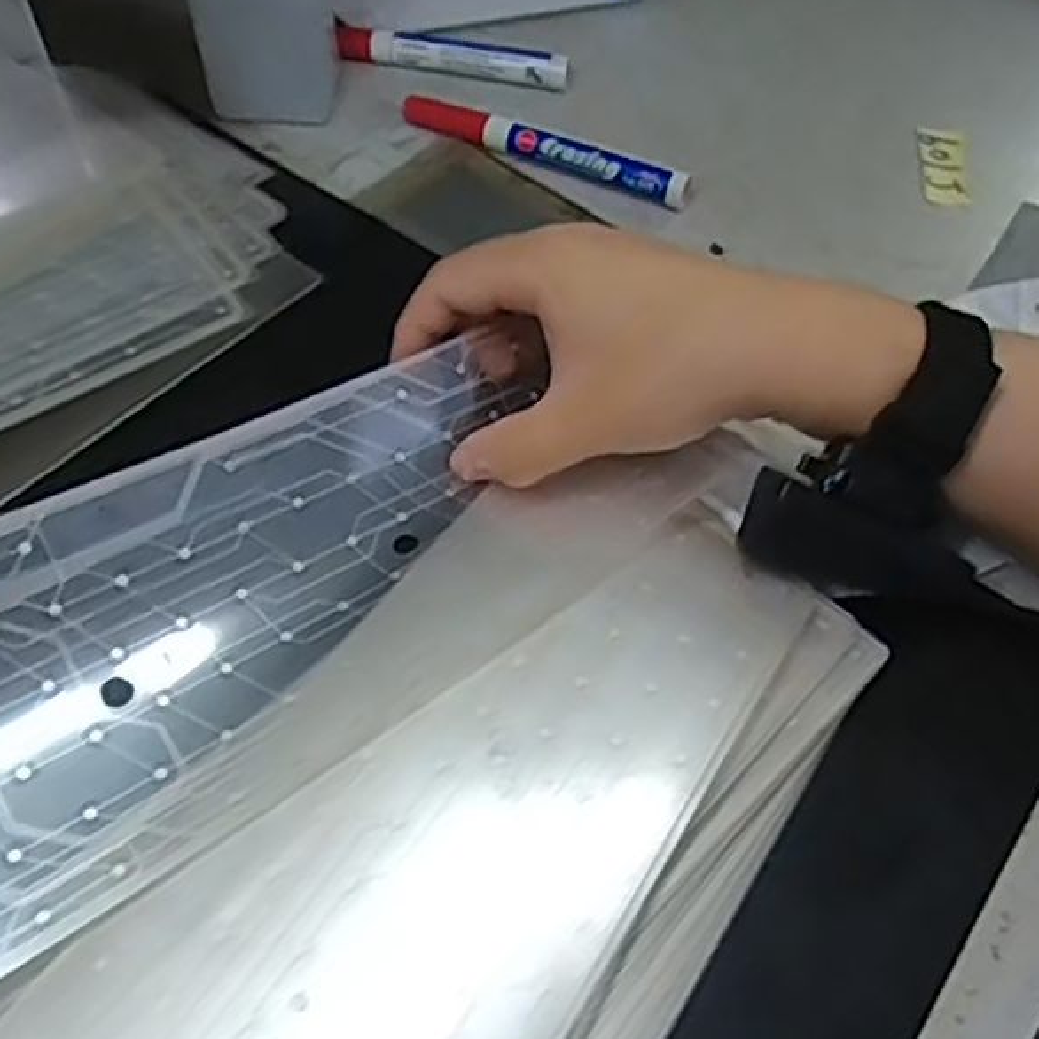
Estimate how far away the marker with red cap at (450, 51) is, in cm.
50.9
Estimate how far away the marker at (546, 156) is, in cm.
47.4
